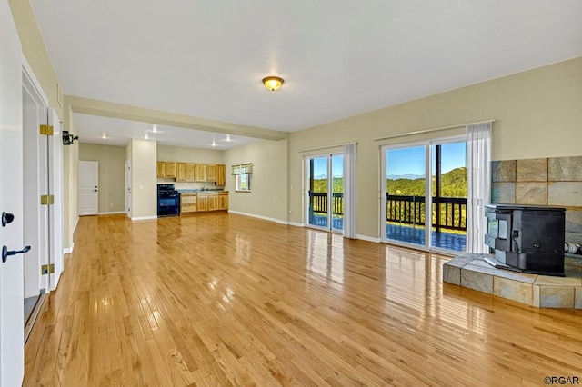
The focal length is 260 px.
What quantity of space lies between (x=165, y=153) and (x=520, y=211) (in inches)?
411

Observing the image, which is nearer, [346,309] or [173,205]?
[346,309]

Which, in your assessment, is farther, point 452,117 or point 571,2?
point 452,117

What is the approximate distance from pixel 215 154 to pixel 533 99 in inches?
400

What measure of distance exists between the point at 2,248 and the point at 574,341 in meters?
3.74

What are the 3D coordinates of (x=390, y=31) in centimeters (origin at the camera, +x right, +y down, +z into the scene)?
(101, -165, 265)

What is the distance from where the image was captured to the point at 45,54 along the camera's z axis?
2986 millimetres

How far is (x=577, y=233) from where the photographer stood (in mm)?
3148

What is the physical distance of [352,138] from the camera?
594cm

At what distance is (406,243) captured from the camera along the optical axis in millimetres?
5094

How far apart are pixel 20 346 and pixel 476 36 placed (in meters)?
4.47

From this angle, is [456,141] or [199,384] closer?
[199,384]

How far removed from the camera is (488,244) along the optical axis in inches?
135

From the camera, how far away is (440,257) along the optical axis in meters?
4.33

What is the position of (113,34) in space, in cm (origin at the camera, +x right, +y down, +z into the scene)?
(-187, -168, 273)

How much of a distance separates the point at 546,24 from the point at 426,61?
1.09 meters

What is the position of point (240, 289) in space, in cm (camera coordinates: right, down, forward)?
(-58, 111, 301)

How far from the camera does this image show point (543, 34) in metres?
2.72

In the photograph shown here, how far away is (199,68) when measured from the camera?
3.50m

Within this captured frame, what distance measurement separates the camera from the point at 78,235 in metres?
5.95

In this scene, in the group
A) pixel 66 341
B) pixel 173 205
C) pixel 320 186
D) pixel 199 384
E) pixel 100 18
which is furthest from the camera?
pixel 173 205

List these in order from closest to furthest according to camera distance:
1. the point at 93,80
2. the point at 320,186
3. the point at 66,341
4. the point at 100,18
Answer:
the point at 66,341, the point at 100,18, the point at 93,80, the point at 320,186

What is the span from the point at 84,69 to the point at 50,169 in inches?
59.6
